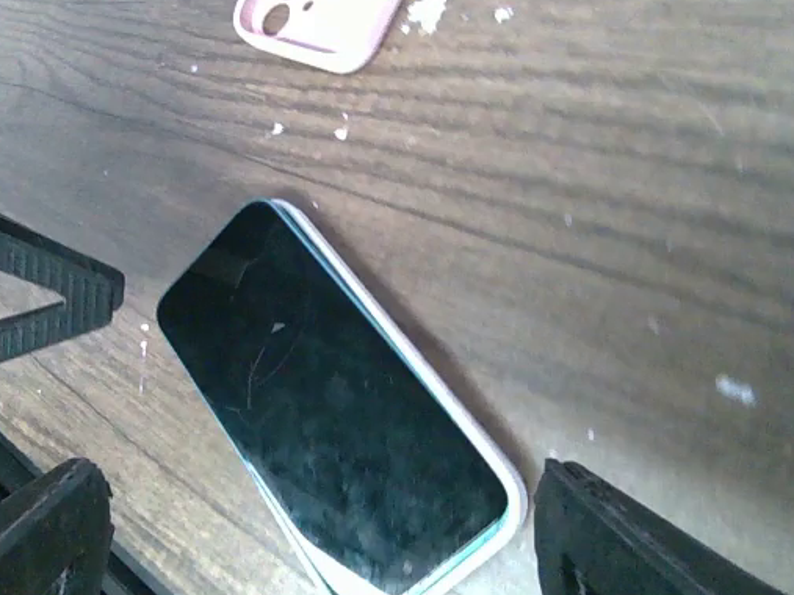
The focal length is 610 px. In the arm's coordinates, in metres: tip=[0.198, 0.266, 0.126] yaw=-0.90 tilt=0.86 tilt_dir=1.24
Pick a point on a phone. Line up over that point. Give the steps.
Phone: pixel (339, 434)
Where the gripper would land: (510, 469)
Error right in the picture ≈ -0.057 m
Error up in the picture ≈ 0.010 m
Picture right, in the arm's axes = (cos(yaw), sin(yaw)) = (cos(-0.90), sin(-0.90)) = (0.622, -0.783)
Picture up, in the arm's axes = (-sin(yaw), cos(yaw)) = (0.783, 0.622)
Move = error right × picture right + error up × picture up = -0.057 × (0.622, -0.783) + 0.010 × (0.783, 0.622) = (-0.028, 0.051) m
New position = tip + move = (0.198, 0.266) + (-0.028, 0.051) = (0.170, 0.317) m
Distance to move = √((-0.028)² + 0.051²) = 0.058 m
Already lined up (within 0.02 m)? 0.058 ≥ 0.02, so no
